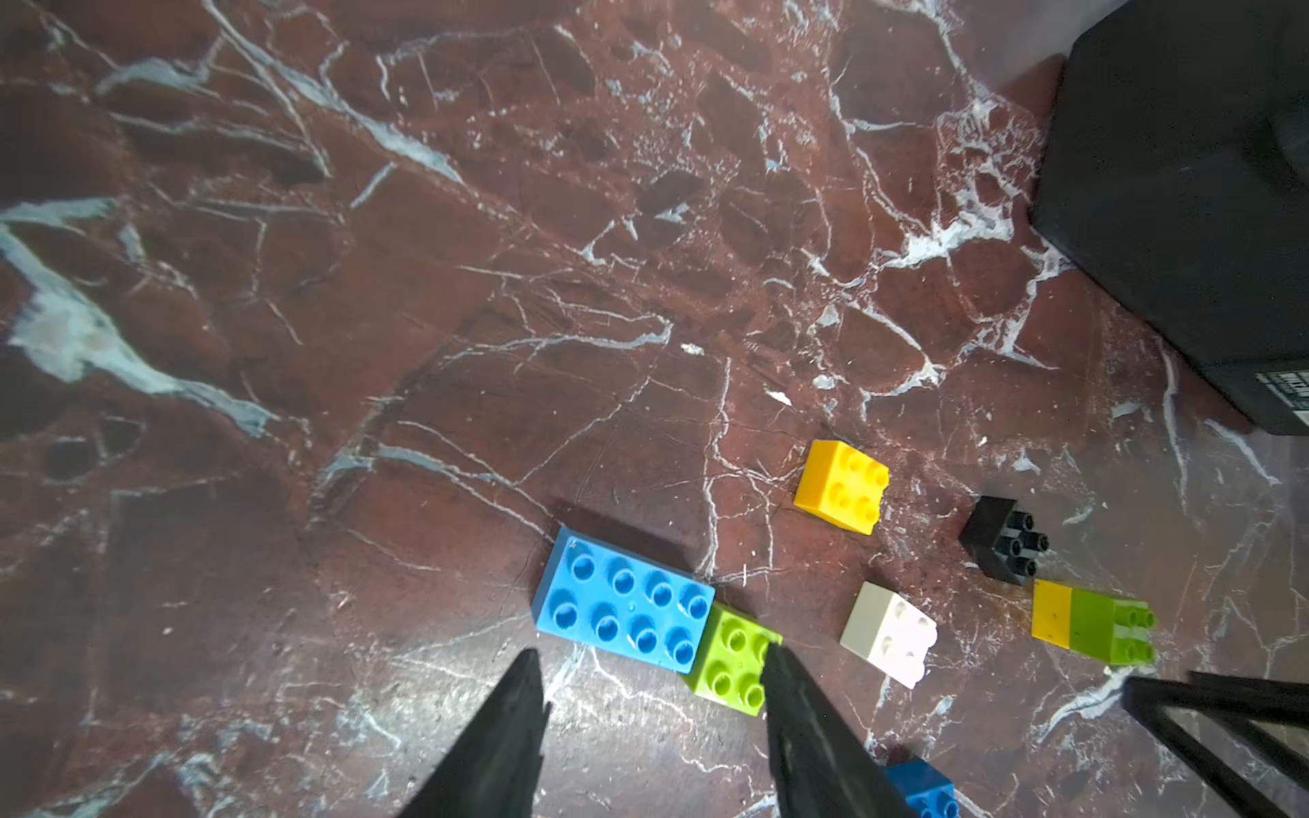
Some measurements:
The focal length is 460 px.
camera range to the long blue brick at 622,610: 16.9 centimetres
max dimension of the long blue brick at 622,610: 6.6 centimetres
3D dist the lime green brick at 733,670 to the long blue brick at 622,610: 5.4 centimetres
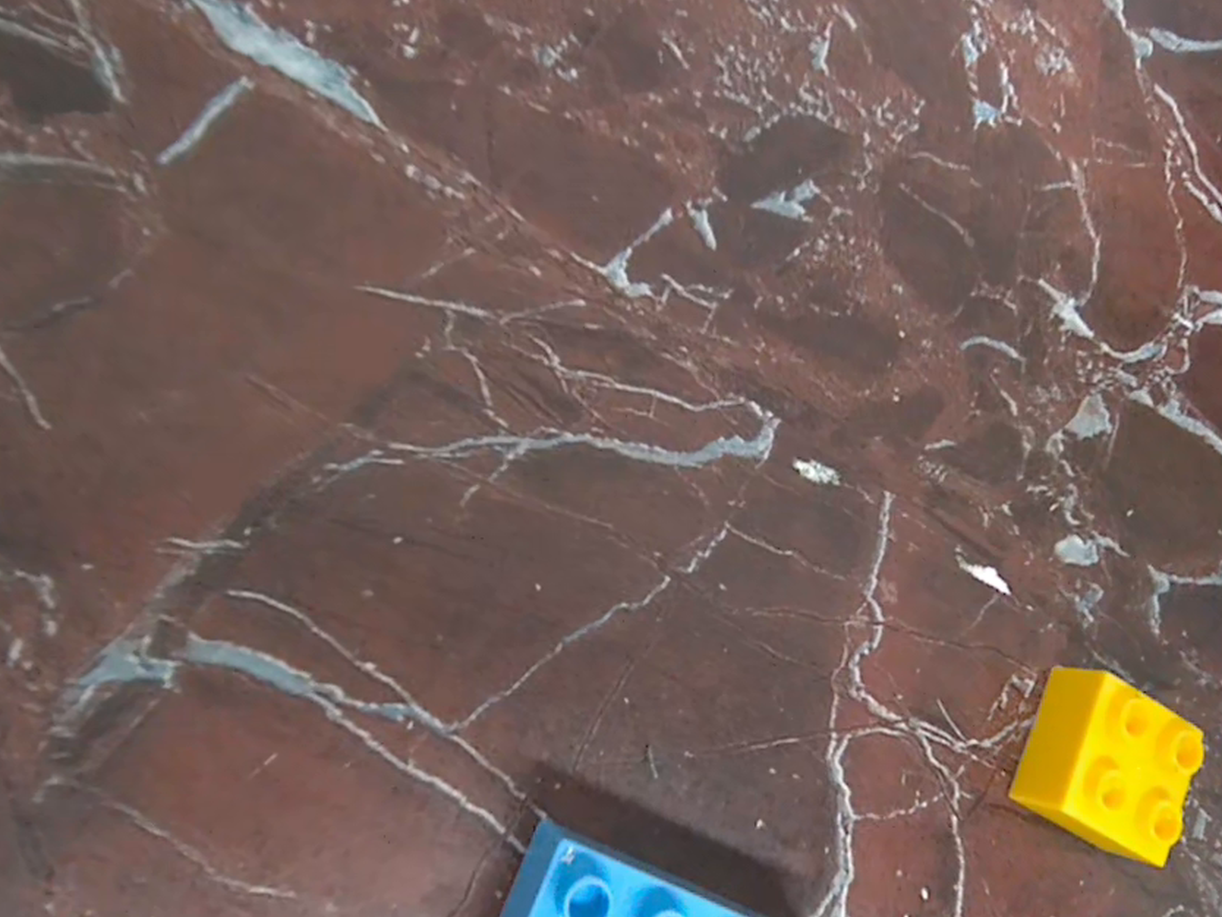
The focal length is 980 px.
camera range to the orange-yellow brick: 21.7 centimetres
